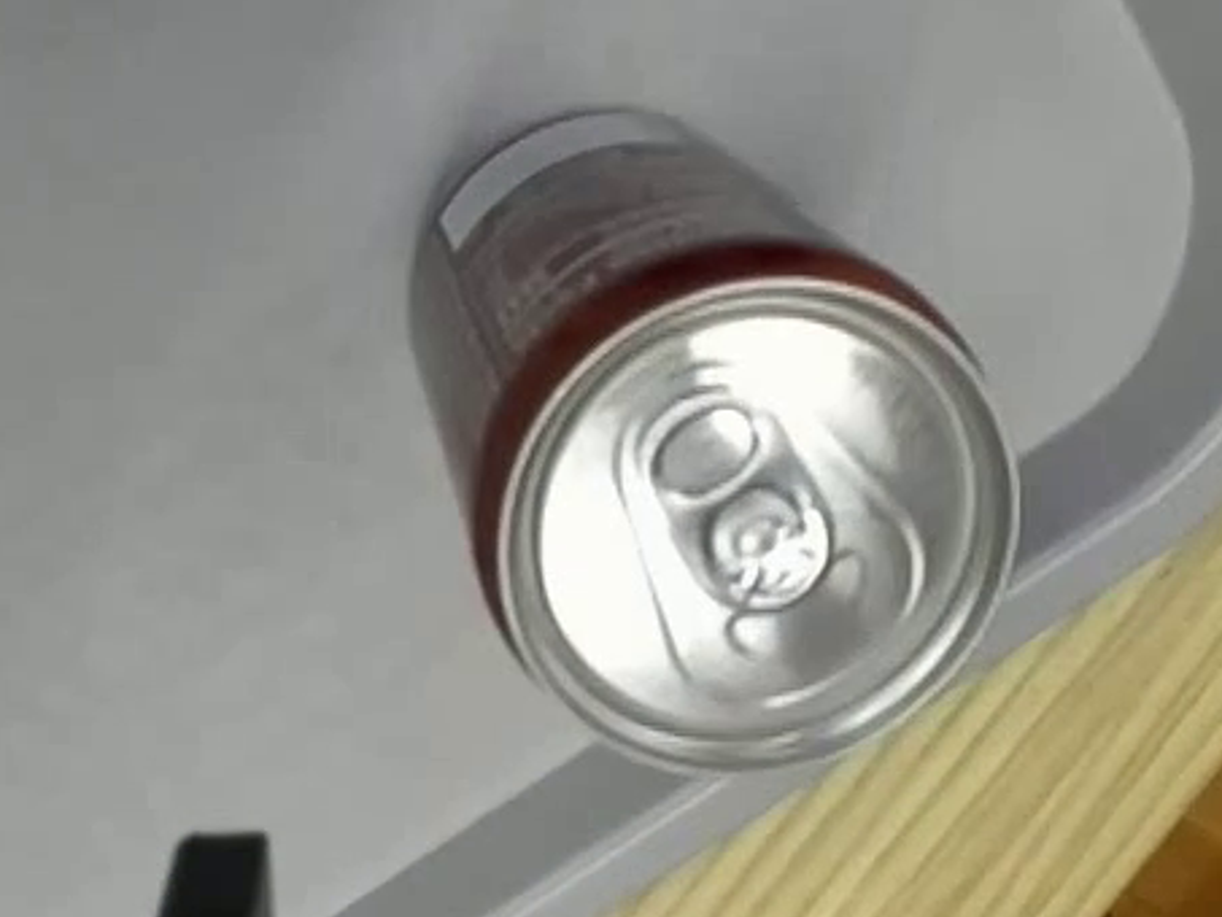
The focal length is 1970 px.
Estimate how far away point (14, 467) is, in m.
0.297
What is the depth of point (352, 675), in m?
0.316
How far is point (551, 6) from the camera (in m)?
0.277
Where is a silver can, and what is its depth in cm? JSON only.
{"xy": [732, 462], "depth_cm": 20.0}
